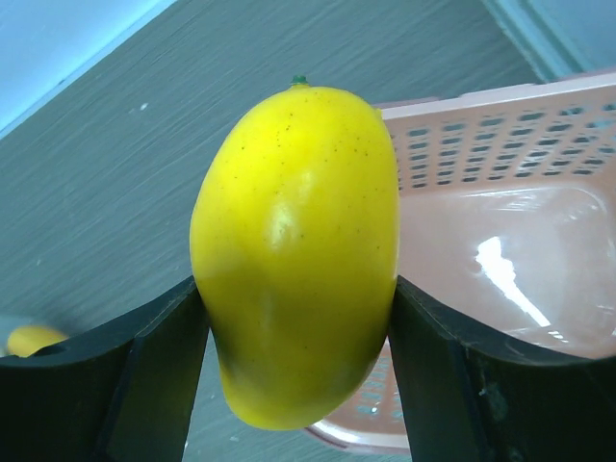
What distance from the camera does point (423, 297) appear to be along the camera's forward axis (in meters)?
0.114

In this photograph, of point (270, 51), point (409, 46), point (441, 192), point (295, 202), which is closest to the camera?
point (295, 202)

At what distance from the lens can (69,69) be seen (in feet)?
1.771

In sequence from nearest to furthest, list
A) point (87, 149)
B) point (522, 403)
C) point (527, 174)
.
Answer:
point (522, 403) < point (527, 174) < point (87, 149)

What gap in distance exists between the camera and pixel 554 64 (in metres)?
0.355

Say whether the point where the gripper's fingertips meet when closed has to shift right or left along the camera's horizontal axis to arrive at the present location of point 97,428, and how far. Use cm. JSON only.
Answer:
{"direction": "left", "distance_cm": 3.5}

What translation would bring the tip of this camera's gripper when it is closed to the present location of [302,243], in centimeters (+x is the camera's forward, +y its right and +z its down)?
(-4.9, 0.2, -1.6)

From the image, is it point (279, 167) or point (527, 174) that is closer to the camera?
point (279, 167)

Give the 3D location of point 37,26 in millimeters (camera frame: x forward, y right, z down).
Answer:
(480, -341, -268)

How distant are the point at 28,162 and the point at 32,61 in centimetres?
14.0

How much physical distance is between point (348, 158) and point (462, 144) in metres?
0.200

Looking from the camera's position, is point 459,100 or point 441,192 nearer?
point 459,100

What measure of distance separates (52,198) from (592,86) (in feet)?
1.974

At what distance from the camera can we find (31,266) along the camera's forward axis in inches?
20.59

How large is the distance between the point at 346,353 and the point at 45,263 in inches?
21.42

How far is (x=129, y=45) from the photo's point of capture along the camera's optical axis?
1.683ft

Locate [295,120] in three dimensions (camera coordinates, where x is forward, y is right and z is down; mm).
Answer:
(105, -2, -32)

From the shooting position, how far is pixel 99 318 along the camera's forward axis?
47.9 cm

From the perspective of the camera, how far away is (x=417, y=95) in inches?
15.40

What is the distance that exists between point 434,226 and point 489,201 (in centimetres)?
5.5

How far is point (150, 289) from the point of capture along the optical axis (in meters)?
0.461

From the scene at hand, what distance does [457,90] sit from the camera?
380mm

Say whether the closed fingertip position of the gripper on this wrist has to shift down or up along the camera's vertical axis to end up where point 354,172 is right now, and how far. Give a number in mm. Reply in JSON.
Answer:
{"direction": "up", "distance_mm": 35}

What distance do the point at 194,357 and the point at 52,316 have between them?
48.7 cm

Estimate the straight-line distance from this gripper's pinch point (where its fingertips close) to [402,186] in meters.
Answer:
0.239

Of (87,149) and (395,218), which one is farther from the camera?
(87,149)

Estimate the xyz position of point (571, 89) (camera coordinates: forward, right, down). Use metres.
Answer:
(0.207, 0.148, -0.081)
